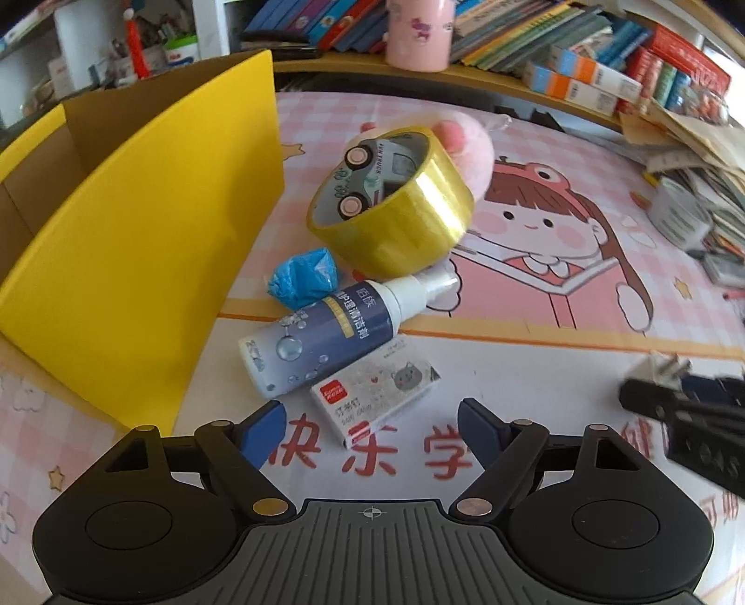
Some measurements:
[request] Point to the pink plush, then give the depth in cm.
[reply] x=465, y=151, 19.6 cm
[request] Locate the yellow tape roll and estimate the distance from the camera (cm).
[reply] x=396, y=214, 14.9 cm
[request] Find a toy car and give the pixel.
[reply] x=367, y=179
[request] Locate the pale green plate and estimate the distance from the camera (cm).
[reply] I can't tell, because I don't see any pale green plate.
